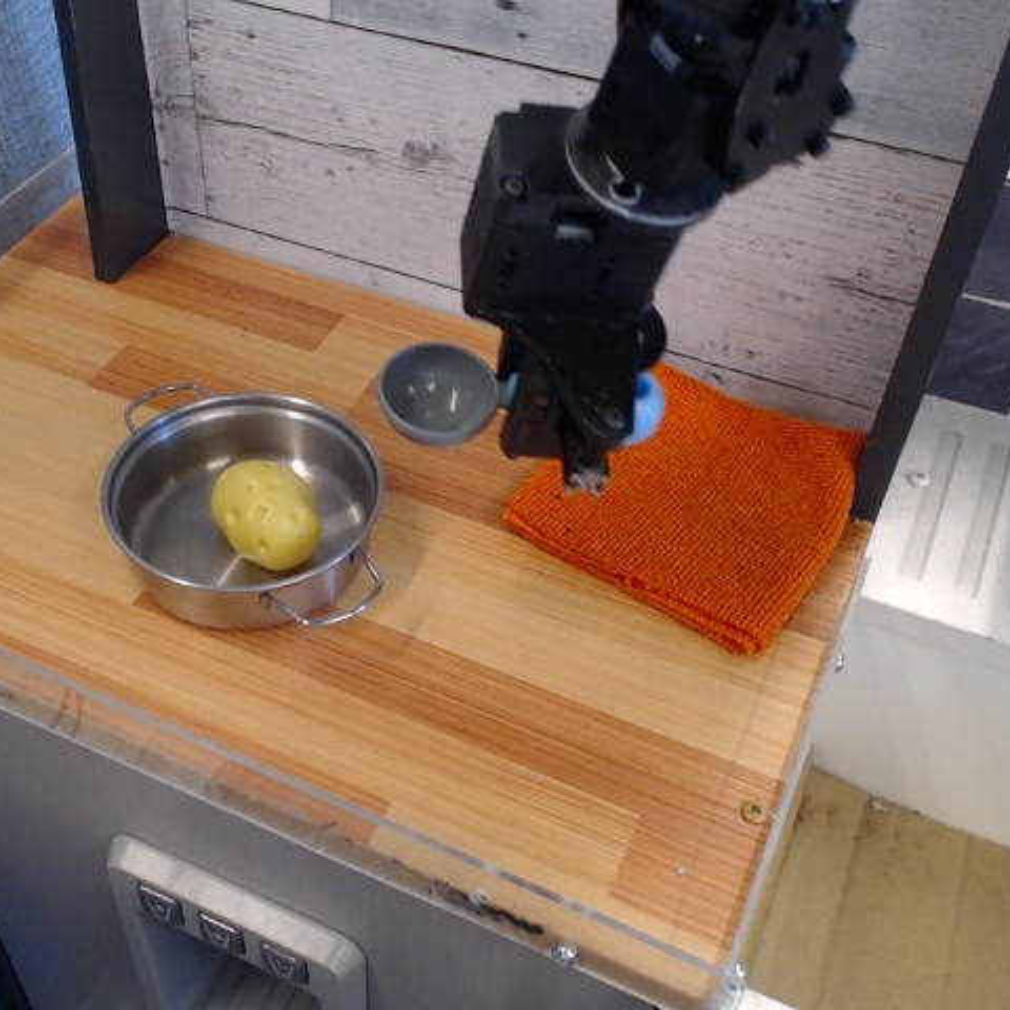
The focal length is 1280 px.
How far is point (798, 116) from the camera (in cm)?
27.4
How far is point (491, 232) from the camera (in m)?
0.303
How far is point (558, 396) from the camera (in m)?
0.341
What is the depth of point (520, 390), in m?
0.355
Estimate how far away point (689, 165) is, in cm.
28.2
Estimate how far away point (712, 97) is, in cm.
26.3
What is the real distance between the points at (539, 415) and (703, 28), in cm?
11.2
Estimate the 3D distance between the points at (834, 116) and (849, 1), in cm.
4.2
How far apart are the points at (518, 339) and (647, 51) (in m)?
0.124
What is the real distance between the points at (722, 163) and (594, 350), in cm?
6.2
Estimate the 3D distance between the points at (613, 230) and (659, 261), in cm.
1.8
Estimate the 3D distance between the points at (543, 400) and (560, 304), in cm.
2.9
